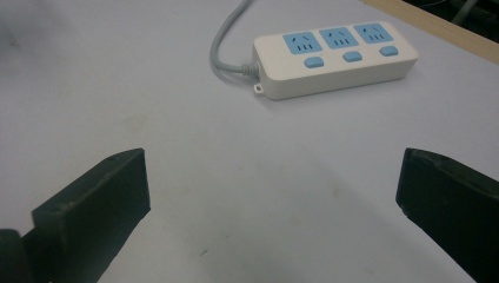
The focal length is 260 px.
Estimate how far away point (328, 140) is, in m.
0.235
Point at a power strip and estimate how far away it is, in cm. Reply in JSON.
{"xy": [334, 56], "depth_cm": 26.0}
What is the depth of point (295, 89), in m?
0.252
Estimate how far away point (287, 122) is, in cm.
24.7
